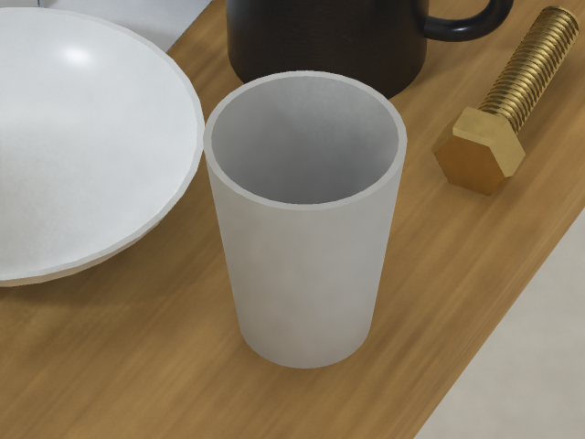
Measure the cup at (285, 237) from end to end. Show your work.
True size: about 11.2 cm
Edge pixels: (262, 355), (318, 71)
Size in the image = sqrt((318 - 262)^2 + (355 - 71)^2) = 289 px
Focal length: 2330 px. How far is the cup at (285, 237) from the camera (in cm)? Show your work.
Distance from the camera = focal length * true size / size in the image = 2330 * 11.2 / 289 = 90.3 cm
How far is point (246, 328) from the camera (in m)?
0.889
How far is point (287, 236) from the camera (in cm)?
82.5
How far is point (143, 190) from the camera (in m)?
0.941
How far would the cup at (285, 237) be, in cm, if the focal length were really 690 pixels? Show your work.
Distance from the camera = focal length * true size / size in the image = 690 * 11.2 / 289 = 26.7 cm
